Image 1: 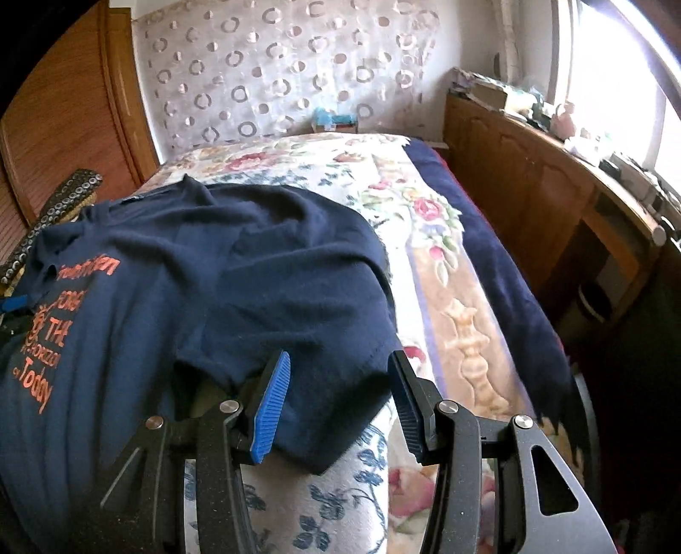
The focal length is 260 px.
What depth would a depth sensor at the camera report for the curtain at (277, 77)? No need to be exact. ~1369 mm
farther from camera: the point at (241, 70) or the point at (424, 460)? the point at (241, 70)
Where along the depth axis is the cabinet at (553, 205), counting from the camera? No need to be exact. ~857 mm
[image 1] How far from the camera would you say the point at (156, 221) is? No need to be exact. ~204 mm
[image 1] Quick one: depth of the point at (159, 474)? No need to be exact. ~42 mm
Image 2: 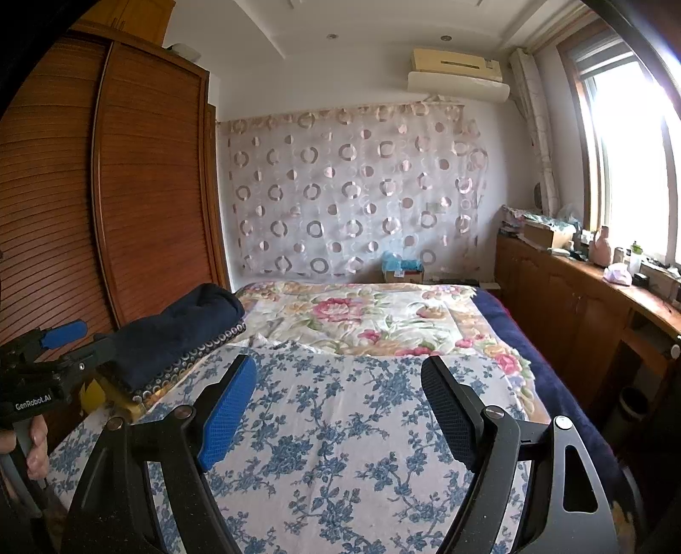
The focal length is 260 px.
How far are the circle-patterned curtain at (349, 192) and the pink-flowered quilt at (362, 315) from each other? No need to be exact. ~1206 mm
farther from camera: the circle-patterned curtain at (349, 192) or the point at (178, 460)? the circle-patterned curtain at (349, 192)
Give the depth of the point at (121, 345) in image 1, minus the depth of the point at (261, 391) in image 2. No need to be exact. -245 mm
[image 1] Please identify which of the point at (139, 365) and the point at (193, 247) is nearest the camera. the point at (139, 365)
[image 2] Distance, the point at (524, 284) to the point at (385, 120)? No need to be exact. ~1609 mm
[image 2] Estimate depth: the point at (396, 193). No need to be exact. ~1956 mm
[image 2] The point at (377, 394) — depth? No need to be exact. ~347 mm
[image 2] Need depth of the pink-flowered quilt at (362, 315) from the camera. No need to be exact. ~1166 mm
